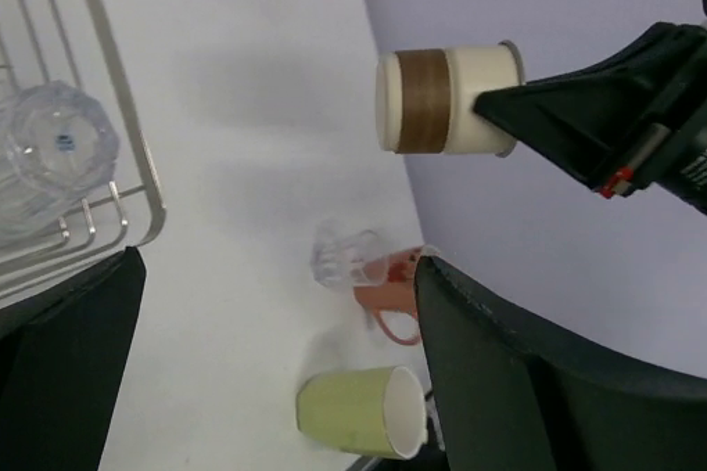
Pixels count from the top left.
Hey, how wide's the yellow-green mug at 363,412? Report lengths in inches. About 3.0 inches
What's your best estimate of how long the yellow-green mug at 363,412 is? Report lengths in inches. About 5.1 inches
Tell me how far into the scene the orange-salmon mug at 391,297 sits, measured from the camera. Report lengths in inches. About 25.8 inches
How far is the yellow-green mug at 363,412 from where the picture was taken? Report lengths in inches. About 19.6 inches
